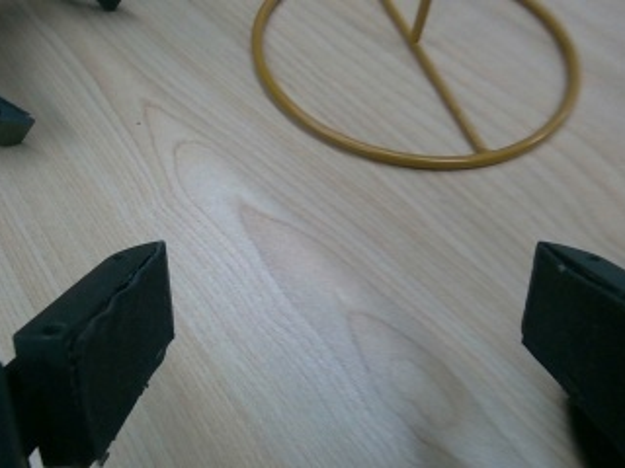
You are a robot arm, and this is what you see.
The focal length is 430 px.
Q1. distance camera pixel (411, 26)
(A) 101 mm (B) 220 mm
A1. (B) 220 mm

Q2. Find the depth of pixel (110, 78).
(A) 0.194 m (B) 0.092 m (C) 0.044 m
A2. (A) 0.194 m

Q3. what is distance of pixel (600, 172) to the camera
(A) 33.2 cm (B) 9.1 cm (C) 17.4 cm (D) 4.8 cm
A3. (C) 17.4 cm

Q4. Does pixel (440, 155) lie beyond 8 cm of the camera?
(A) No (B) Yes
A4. (B) Yes

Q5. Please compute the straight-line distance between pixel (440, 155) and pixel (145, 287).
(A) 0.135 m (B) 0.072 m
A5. (A) 0.135 m

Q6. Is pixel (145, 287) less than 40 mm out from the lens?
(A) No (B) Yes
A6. (A) No

